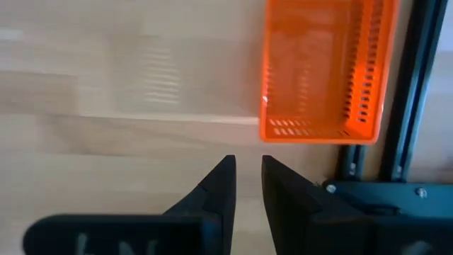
Operator: How far is the orange basket at (329, 38) in front of your fingers, counting only the direction they point in centimetres? Format: JSON
Robot: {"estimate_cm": 16.9}
Operator: sideways + vertical offset from gripper axis to the orange basket at (329, 38)
[centimetres] Format: JSON Count right and down as positive.
Robot: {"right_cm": 10.0, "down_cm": -5.8}
